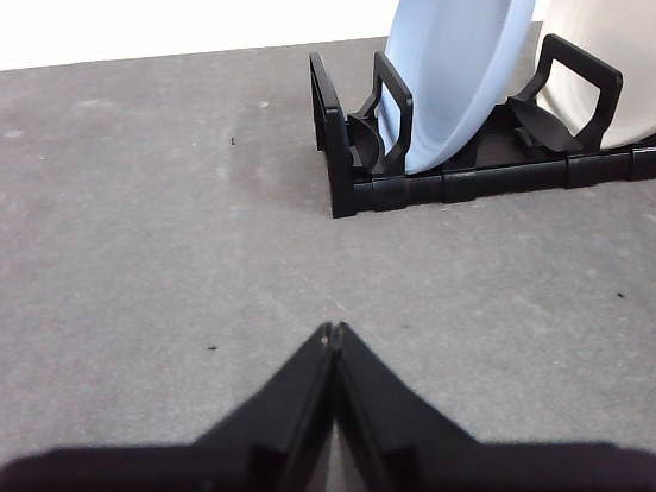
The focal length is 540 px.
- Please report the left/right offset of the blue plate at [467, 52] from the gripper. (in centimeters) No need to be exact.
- Probably 9 cm right.
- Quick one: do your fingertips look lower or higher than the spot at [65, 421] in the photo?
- In the photo, the fingertips appear higher than the spot at [65, 421].
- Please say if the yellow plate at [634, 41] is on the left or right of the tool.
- I'd say right.
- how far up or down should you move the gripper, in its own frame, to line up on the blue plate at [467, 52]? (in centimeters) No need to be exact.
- Move the gripper 6 cm up.
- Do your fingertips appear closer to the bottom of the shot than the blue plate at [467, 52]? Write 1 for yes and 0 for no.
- 1.
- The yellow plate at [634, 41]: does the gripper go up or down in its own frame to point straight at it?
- Go up.
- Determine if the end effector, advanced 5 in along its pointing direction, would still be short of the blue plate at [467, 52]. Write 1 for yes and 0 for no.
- 1
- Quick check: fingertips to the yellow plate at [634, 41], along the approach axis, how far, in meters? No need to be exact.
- I'd say 0.33 m.
